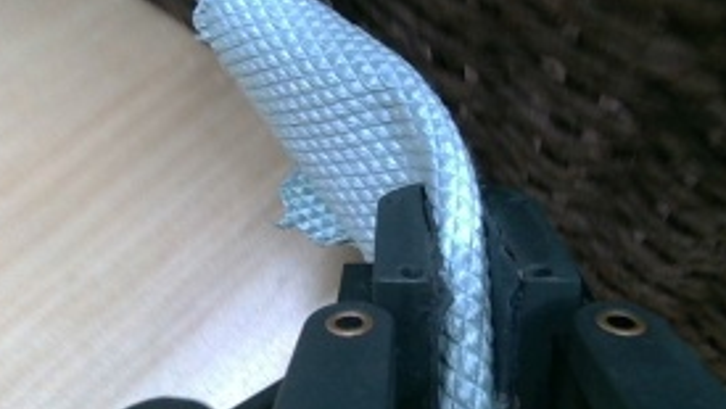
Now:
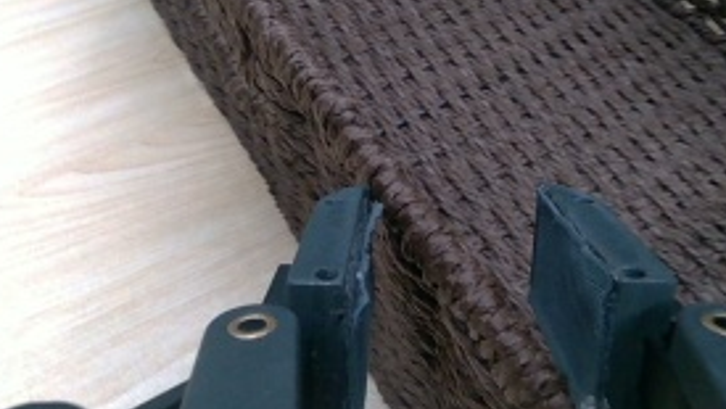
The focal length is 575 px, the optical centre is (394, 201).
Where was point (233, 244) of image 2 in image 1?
[113, 22]
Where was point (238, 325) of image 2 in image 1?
on the gripper
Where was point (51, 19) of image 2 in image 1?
out of view
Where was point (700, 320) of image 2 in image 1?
on the gripper
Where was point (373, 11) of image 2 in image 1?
out of view
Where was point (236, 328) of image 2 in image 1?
on the gripper
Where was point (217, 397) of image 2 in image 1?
on the gripper
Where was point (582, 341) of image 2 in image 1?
on the gripper
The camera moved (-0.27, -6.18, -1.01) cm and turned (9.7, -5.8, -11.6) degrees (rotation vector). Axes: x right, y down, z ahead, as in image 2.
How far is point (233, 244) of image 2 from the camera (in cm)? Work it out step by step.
Match in image 1: (113, 22)
Lens distortion: small
Without the rotation = (113, 22) rotated by (-9.7, 5.8, 11.6) degrees = (220, 86)
Parallax in y = 86 - 244 = -158 px
Pixels from centre = 86 - 201 = -115 px
Depth = (focal length * move down - pixels from centre * move ahead) / parallax = (575 * (-6.18) - (-115) * (-1.01)) / (-158) = (-3553.5 - 116.15) / (-158) = -3669.65 / (-158) = 23.2 cm
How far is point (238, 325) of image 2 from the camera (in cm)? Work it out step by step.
Match in image 1: it moves with the camera, so can't triangulate
Estimated depth: about 7.1 cm
